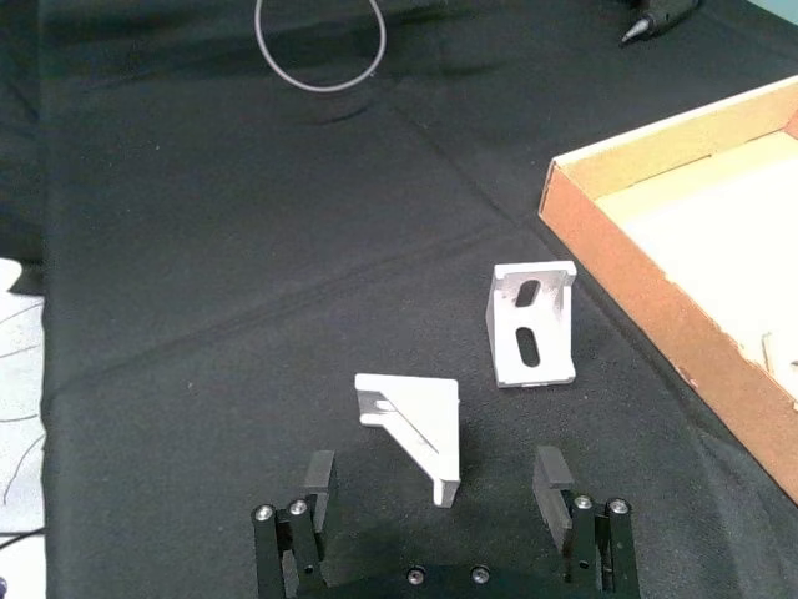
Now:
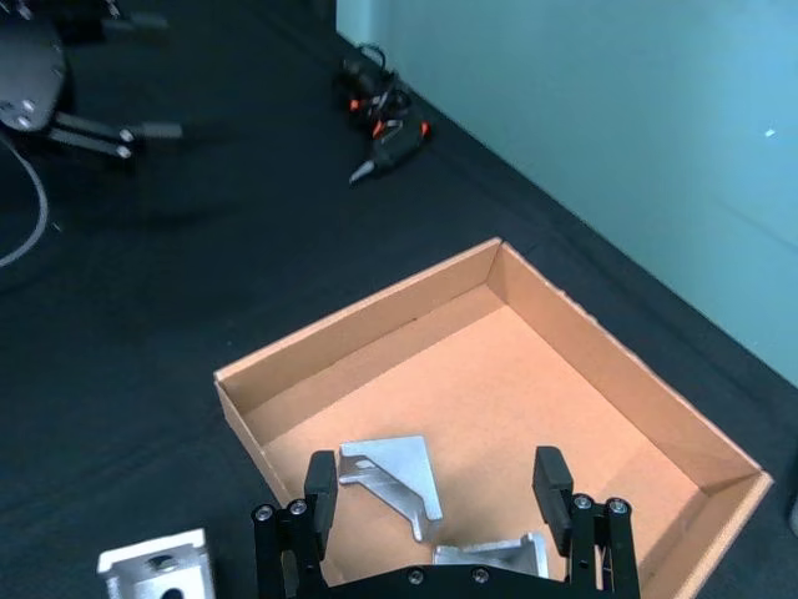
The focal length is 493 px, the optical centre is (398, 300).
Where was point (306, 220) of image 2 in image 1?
[582, 74]
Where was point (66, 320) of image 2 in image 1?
[392, 138]
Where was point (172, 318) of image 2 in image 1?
[478, 143]
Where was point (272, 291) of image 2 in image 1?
[561, 128]
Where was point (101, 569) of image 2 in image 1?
[497, 277]
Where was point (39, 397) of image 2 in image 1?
[384, 189]
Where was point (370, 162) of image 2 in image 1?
[645, 21]
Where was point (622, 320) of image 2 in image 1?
out of view
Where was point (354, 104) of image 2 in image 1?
out of view
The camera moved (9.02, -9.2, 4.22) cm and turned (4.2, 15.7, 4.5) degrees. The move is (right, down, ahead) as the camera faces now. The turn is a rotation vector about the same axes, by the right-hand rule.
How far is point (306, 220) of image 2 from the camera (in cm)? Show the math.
Match in image 1: (582, 74)
Lens distortion: small
Corrected for the turn = (582, 74) rotated by (-4.2, -15.7, -4.5) degrees = (421, 120)
Parallax in x = 421 - 306 = 115 px
Pixels from centre = 421 - 398 = 23 px
Depth = (focal length * move right - pixels from centre * move ahead) / parallax = (493 * 9.02 - 23 * 4.22) / 115 = (4446.86 - 97.06) / 115 = 4349.8 / 115 = 37.8 cm
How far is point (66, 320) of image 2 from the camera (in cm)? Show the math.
Match in image 1: (392, 138)
Lens distortion: small
Corrected for the turn = (392, 138) rotated by (-4.2, -15.7, -4.5) degrees = (243, 177)
Parallax in x = 243 - 66 = 177 px
Pixels from centre = 243 - 398 = -155 px
Depth = (focal length * move right - pixels from centre * move ahead) / parallax = (493 * 9.02 - (-155) * 4.22) / 177 = (4446.86 - (-654.1)) / 177 = 5100.96 / 177 = 28.8 cm
